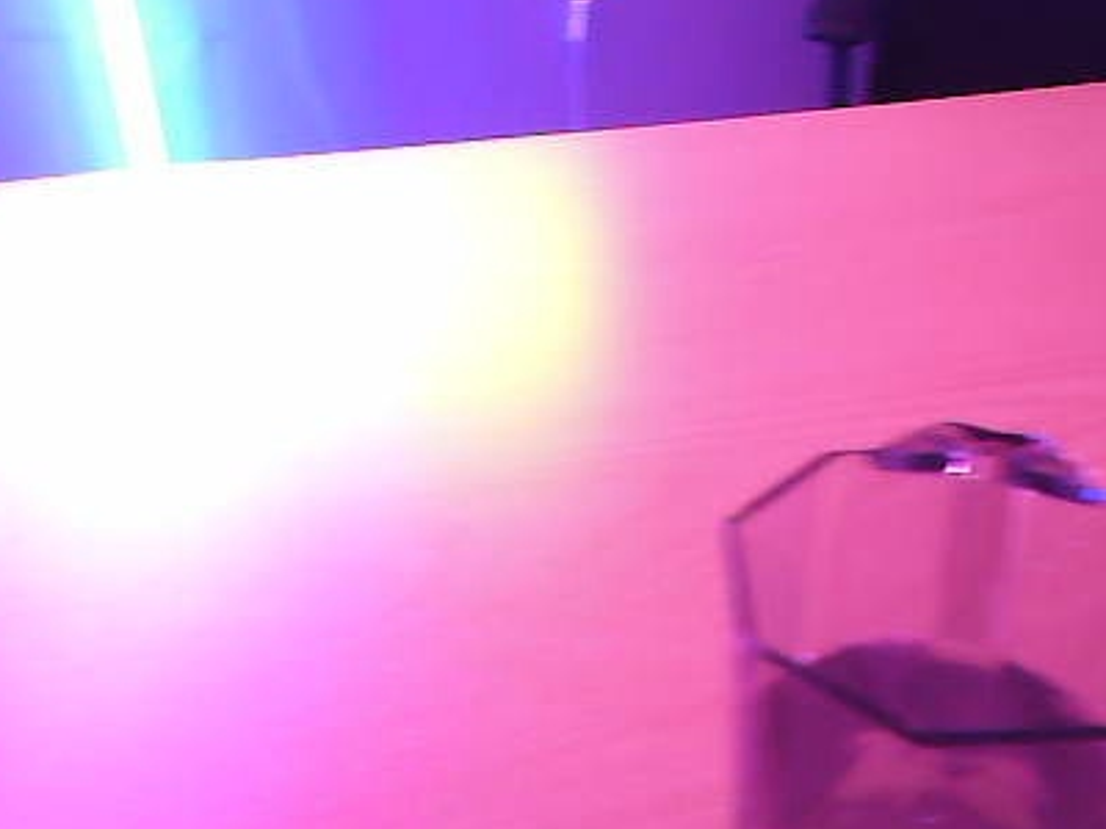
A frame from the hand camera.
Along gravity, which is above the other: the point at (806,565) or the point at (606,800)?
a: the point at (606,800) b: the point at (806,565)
b: the point at (806,565)
